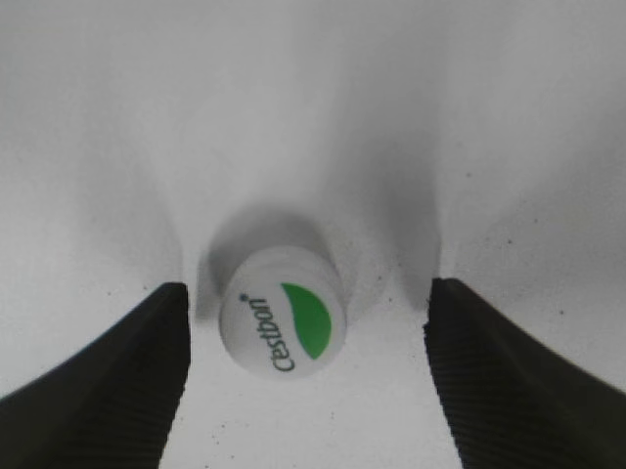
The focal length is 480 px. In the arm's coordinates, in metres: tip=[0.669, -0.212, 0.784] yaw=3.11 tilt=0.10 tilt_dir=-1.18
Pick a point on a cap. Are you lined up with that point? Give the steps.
Cap: at (283, 321)
Spot straight below the gripper: (310, 317)
Gap right in the picture ≈ -0.006 m
Gap up in the picture ≈ 0.005 m
Picture right, in the arm's axes = (cos(yaw), sin(yaw)) = (cos(3.11), sin(3.11)) = (-1.000, 0.032)
Picture up, in the arm's axes = (-sin(yaw), cos(yaw)) = (-0.032, -1.000)
Move = gap right * picture right + gap up * picture up = -0.006 * (-1.000, 0.032) + 0.005 * (-0.032, -1.000) = (0.006, -0.005) m
New position = tip + move = (0.669, -0.212) + (0.006, -0.005) = (0.675, -0.217) m
Length of the move = sqrt(0.006^2 + (-0.005)^2) = 0.008 m
Lined up (within 0.02 m)? 0.008 < 0.02, so yes
